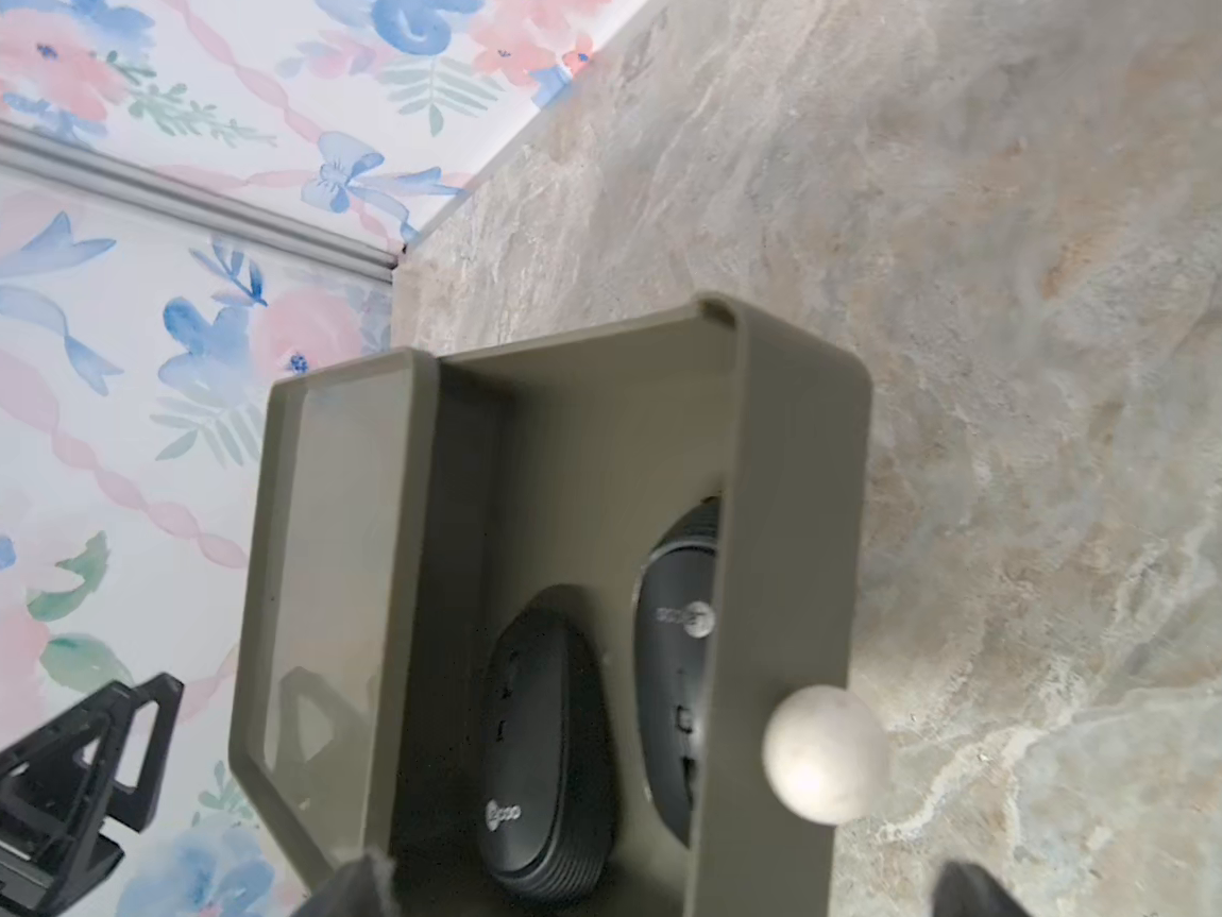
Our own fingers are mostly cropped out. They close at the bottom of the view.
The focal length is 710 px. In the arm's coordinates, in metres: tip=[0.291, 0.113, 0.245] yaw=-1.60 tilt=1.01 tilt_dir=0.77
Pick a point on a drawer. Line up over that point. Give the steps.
Drawer: pixel (799, 523)
Going straight down, the gripper lands at: (1192, 735)
Offset right in the image ≈ -0.036 m
Offset up in the image ≈ 0.058 m
Image right, in the arm's axes = (cos(yaw), sin(yaw)) = (cos(-1.60), sin(-1.60)) = (-0.029, -1.000)
Image up, in the arm's axes = (-sin(yaw), cos(yaw)) = (1.000, -0.029)
Move = offset right × image right + offset up × image up = -0.036 × (-0.029, -1.000) + 0.058 × (1.000, -0.029) = (0.059, 0.034) m
Goal = tip + move = (0.291, 0.113) + (0.059, 0.034) = (0.350, 0.147) m
Length of the move = √(0.059² + 0.034²) = 0.068 m
Lined up already (within 0.02 m)? 0.068 ≥ 0.02, so no
